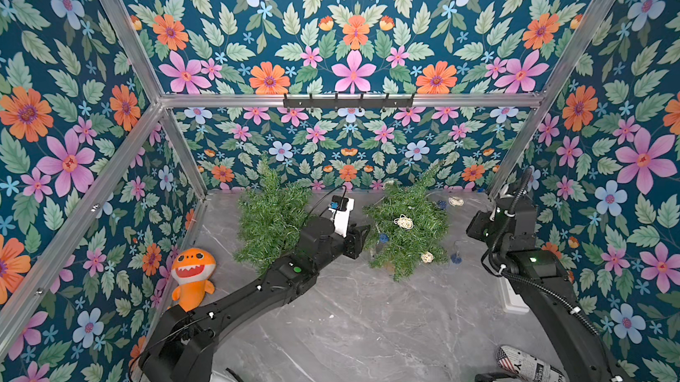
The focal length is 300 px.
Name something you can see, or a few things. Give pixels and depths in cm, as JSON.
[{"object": "black hook rail", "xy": [336, 103], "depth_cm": 92.9}]
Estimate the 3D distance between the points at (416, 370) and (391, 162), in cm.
71.5
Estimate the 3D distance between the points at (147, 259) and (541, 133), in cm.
131.4
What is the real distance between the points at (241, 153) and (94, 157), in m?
0.471
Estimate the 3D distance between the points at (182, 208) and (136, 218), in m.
0.262
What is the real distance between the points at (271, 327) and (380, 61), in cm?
83.2
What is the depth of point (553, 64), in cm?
88.4
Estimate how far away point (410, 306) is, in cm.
93.0
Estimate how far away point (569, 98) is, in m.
0.878
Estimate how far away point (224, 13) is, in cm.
77.3
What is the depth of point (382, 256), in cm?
89.7
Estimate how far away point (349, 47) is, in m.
0.842
